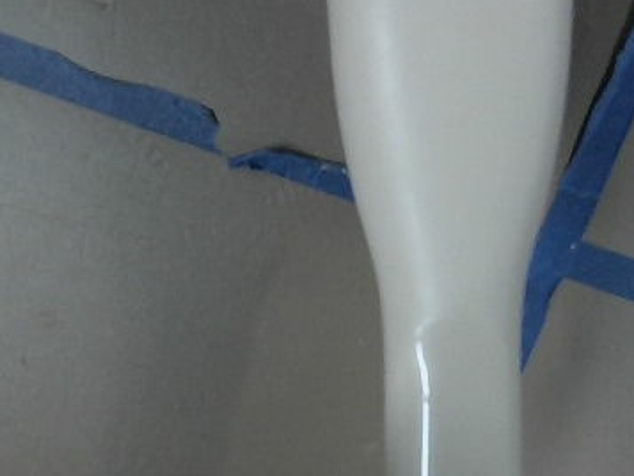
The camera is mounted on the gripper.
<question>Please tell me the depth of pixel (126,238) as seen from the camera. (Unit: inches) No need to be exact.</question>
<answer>Pixel (126,238) sits about 8 in away.</answer>
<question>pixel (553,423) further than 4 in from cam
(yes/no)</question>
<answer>Yes</answer>
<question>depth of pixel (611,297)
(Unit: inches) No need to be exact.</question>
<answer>Estimated at 8 in.</answer>
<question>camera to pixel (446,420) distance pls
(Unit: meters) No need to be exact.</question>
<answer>The depth is 0.13 m.</answer>
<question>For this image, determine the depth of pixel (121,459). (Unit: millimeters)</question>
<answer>Its depth is about 220 mm.</answer>
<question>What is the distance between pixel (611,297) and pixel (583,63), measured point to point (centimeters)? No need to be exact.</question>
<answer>That's roughly 6 cm.</answer>
